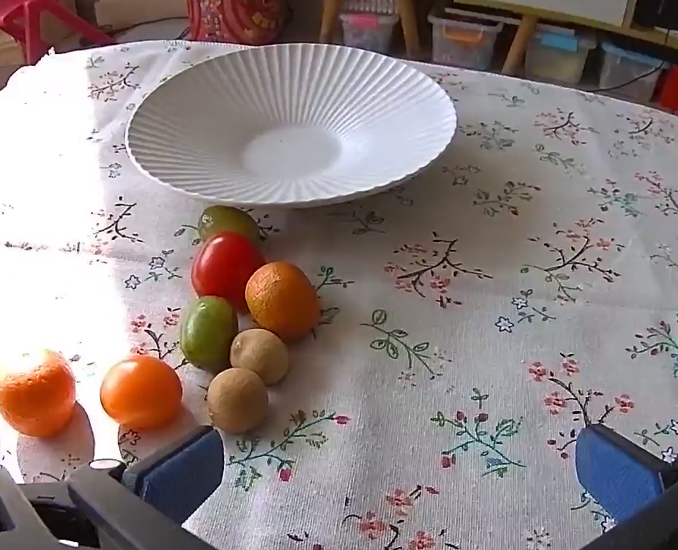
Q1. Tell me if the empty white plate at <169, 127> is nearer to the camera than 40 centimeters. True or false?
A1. True

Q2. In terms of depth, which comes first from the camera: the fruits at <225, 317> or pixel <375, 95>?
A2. fruits at <225, 317>

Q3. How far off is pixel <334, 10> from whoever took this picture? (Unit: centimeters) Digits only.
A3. 120.1

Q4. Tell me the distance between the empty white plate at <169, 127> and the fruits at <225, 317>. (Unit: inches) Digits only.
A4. 6.6

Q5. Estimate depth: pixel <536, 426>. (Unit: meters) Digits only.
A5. 0.221

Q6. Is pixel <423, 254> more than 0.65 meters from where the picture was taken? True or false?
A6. False

